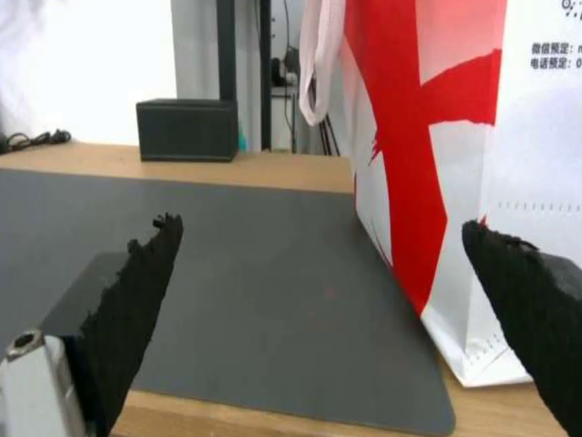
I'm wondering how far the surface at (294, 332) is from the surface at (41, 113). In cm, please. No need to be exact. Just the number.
100
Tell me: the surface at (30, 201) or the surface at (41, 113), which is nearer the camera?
surface at (30, 201)
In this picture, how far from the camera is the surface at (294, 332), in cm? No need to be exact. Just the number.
26
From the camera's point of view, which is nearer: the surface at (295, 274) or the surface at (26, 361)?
surface at (26, 361)
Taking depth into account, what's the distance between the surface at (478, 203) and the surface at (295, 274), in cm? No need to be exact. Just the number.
19
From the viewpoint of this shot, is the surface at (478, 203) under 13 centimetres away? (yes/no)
No
